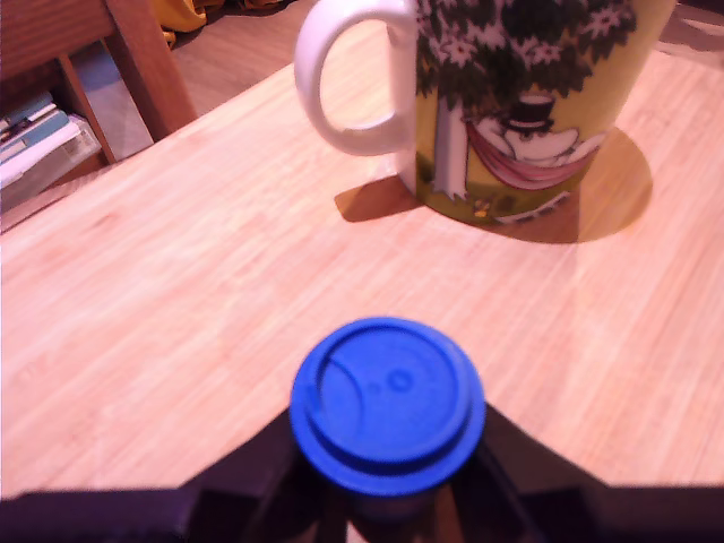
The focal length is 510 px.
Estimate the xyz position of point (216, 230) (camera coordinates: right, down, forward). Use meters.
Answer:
(-0.051, -0.016, 0.174)

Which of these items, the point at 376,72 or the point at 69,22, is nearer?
the point at 376,72

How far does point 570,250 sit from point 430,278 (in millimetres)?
49

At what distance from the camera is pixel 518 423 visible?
0.437ft

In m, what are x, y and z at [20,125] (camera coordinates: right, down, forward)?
(-0.740, -0.325, 1.100)

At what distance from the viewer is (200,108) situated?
1392 millimetres

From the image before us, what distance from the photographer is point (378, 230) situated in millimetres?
175

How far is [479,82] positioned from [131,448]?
5.05 inches

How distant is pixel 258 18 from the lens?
5.501 feet

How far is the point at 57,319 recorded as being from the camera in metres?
0.152

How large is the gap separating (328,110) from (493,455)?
0.169m

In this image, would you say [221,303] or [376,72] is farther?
[376,72]

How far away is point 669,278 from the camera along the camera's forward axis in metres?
0.162

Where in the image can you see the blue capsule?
[388,401]

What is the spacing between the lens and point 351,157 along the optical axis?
0.198m

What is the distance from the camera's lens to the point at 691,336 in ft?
0.491

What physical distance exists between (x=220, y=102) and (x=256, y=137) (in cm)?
132.2

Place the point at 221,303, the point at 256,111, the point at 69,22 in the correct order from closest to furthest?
the point at 221,303 < the point at 256,111 < the point at 69,22
